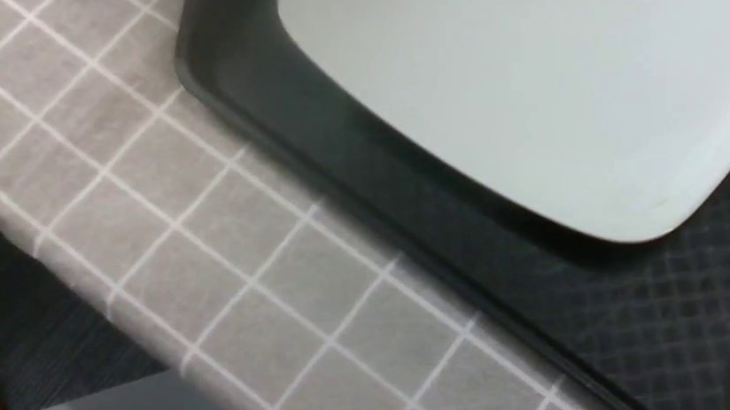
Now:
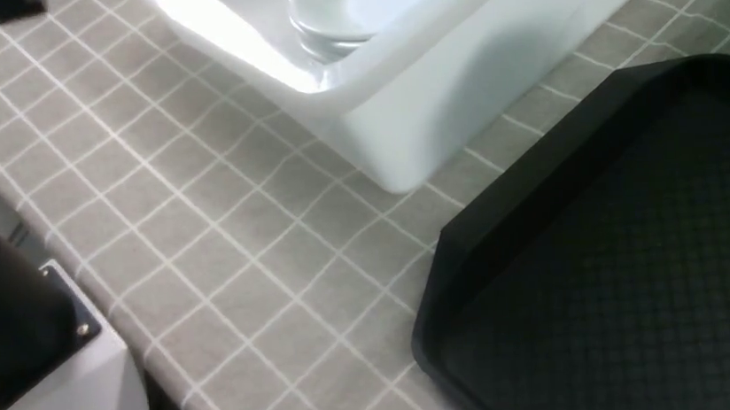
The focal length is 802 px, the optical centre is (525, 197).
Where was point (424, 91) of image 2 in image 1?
out of view
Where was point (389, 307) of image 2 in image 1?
[149, 26]
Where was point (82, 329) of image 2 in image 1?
out of view
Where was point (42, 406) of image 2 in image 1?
out of view
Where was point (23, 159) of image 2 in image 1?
out of view
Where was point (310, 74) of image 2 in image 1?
out of view
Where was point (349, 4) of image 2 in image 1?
out of view
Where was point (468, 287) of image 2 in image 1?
out of view
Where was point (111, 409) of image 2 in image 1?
out of view
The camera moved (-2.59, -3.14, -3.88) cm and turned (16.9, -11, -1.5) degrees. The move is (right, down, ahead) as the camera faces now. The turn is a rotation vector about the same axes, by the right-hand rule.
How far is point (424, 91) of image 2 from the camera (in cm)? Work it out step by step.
Same point in image 1: out of view, so can't triangulate
Estimated depth ≈ 49.1 cm
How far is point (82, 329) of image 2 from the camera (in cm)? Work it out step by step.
Same point in image 1: out of view, so can't triangulate
Estimated depth ≈ 53.0 cm
